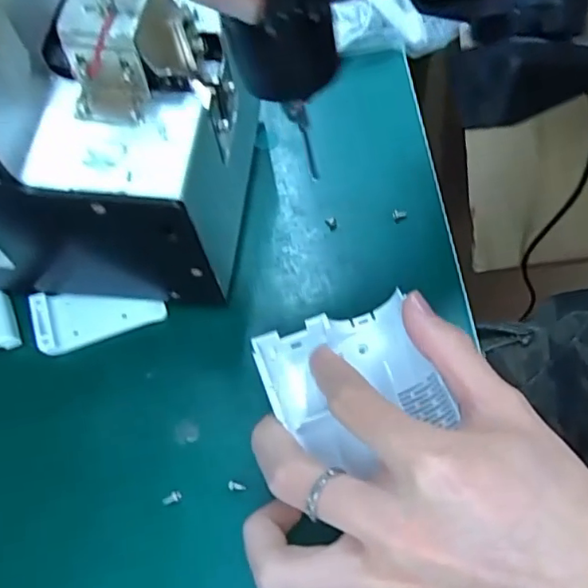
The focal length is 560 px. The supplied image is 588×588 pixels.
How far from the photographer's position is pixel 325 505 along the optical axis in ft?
0.611

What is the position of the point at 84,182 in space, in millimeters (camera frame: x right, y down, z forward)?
(-70, -37, 214)

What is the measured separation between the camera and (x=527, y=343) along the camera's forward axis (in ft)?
1.134

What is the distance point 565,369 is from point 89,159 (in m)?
0.293

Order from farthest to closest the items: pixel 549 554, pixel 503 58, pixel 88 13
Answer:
pixel 88 13 > pixel 503 58 > pixel 549 554

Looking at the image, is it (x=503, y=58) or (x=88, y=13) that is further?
(x=88, y=13)

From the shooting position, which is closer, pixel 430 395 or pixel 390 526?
pixel 390 526

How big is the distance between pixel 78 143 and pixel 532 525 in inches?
8.00

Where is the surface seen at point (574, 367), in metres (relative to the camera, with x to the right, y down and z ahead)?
(0.185, 0.048, 0.343)

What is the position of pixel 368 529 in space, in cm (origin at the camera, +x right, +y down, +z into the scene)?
(2.5, 7.8, 17.5)

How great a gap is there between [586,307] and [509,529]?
0.263 metres

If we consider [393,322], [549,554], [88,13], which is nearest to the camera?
[549,554]

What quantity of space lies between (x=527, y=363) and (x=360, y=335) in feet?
0.486

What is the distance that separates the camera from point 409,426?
181mm

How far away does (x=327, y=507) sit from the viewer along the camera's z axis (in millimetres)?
186

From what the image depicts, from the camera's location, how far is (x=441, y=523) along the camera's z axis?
164 millimetres

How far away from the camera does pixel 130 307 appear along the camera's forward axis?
275 mm

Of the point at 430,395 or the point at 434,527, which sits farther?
the point at 430,395

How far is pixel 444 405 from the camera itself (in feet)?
0.730

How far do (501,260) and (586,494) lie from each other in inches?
9.29

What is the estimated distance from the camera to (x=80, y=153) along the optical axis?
219mm

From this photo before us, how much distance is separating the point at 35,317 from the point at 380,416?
17.1cm

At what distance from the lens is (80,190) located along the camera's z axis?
21.4 cm
